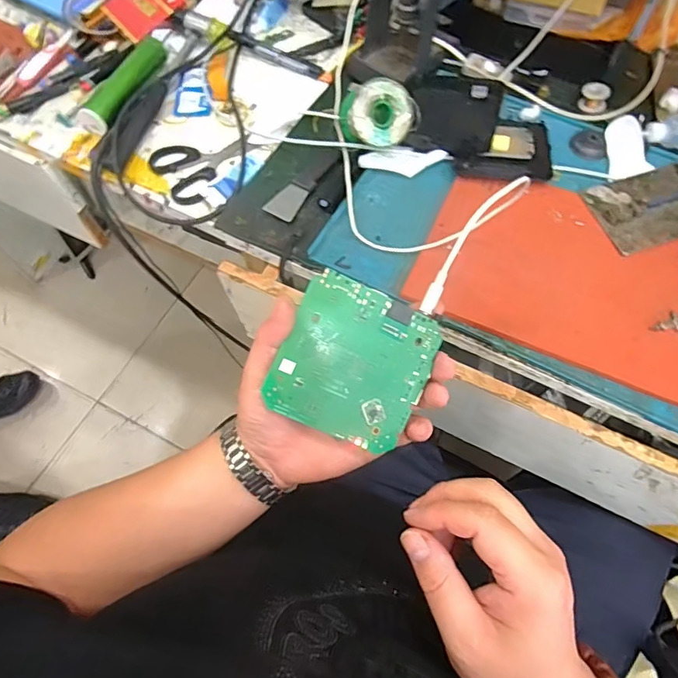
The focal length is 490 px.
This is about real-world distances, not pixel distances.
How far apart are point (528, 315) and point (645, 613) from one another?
38.9cm

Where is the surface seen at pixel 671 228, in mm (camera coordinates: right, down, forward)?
(342, -112, 496)

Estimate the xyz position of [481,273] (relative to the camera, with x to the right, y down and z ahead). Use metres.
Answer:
(0.140, -0.064, 0.478)

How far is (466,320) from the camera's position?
1.500 feet

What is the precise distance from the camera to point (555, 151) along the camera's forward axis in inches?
22.45

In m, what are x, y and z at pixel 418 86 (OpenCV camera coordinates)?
(0.095, -0.296, 0.586)

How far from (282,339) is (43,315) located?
1.404 metres

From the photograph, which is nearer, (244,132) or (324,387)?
(324,387)

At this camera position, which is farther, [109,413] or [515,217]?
[109,413]

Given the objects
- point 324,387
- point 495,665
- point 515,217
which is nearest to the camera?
point 495,665

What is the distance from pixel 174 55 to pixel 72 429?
983 millimetres

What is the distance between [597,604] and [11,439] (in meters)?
1.346

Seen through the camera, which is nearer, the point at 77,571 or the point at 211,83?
the point at 77,571

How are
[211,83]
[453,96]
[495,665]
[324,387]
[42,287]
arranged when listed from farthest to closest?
[42,287] > [211,83] > [453,96] > [324,387] > [495,665]

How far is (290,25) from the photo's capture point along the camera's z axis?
2.306ft

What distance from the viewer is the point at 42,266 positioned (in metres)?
1.472

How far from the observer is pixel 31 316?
1.447 metres

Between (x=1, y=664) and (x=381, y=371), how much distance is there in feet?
0.811

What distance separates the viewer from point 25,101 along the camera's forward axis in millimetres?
643

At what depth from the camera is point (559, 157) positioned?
56.7 centimetres

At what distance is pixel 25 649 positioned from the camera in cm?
23.1

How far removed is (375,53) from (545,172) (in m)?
0.274

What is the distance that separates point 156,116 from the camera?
0.619 metres
